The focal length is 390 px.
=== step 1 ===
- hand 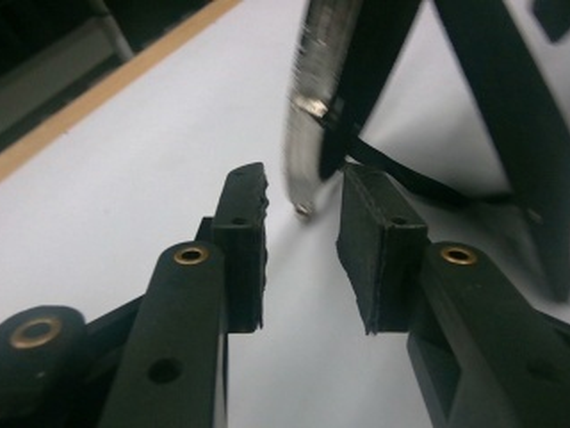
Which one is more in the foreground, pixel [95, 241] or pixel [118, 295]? Pixel [118, 295].
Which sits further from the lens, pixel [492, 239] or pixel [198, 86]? Pixel [198, 86].
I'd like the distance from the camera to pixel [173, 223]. 22.3 cm.
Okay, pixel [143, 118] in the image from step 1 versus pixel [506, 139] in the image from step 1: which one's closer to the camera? Pixel [506, 139] in the image from step 1.
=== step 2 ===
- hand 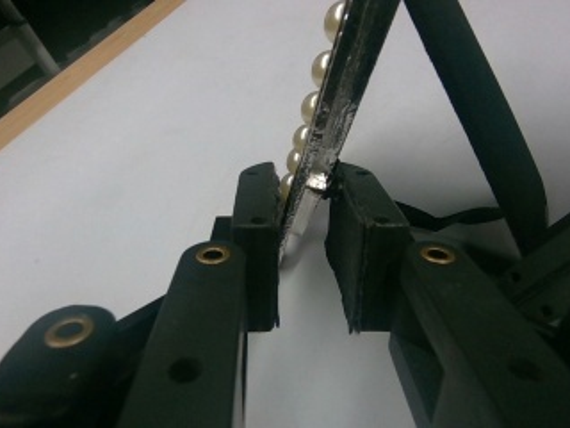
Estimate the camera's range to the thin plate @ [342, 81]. 8.4 cm.
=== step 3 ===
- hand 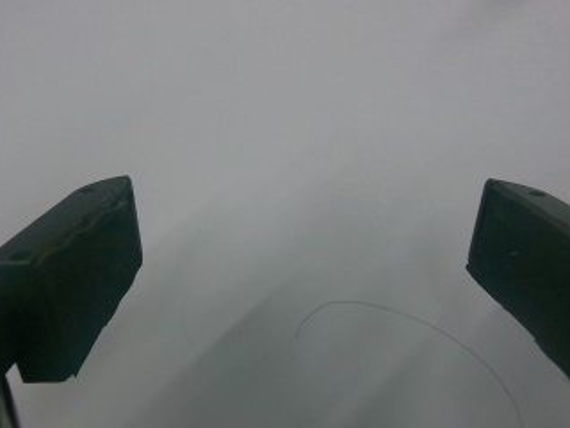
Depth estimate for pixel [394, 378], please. 11.0 cm.
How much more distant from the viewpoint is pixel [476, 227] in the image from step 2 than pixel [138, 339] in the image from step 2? 10.3 cm.
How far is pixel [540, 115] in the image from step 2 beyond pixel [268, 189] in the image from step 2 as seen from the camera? 10.5 cm.
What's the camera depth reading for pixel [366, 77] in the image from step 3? 18.0 cm.
